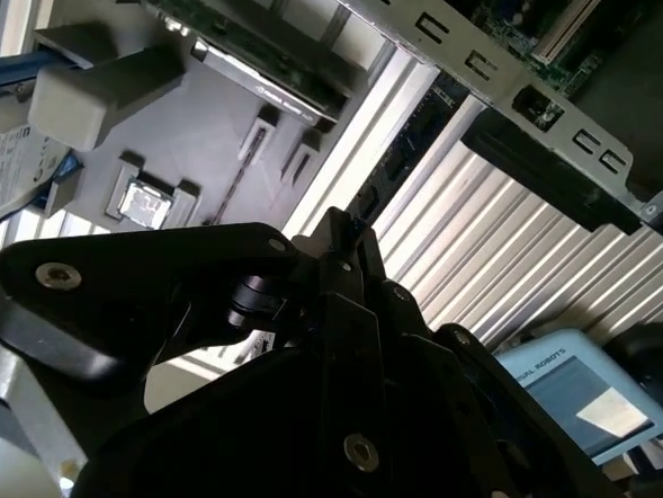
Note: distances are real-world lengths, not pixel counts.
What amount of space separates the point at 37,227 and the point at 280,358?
15.12 inches

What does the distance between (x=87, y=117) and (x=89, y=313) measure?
0.518ft

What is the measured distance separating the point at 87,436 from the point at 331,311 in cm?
4.8

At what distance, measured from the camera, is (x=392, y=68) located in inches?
12.43

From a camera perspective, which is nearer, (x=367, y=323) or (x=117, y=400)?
(x=117, y=400)

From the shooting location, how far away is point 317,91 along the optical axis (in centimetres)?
27.3

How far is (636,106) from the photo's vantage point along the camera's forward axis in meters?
0.264

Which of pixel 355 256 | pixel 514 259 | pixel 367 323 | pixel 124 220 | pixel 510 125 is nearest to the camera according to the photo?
pixel 367 323

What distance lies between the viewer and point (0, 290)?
6.5 cm

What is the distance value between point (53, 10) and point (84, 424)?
333mm

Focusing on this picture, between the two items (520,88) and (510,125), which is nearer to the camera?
(520,88)

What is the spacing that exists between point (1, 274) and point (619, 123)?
1.022 feet

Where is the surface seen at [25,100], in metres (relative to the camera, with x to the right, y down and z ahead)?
(-0.171, -0.083, 0.245)

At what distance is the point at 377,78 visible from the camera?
1.047 ft

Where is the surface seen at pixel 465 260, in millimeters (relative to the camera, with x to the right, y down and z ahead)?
(119, 11, 397)

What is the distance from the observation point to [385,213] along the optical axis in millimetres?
373

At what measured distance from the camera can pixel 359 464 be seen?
6.1 centimetres

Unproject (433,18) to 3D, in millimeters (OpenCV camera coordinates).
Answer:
(35, -78, 151)

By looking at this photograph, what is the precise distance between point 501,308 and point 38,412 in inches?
16.41

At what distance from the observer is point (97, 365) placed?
0.064 meters

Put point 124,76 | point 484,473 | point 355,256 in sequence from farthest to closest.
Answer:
point 124,76, point 355,256, point 484,473

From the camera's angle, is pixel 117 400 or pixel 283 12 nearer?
pixel 117 400

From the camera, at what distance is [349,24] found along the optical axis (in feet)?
0.994
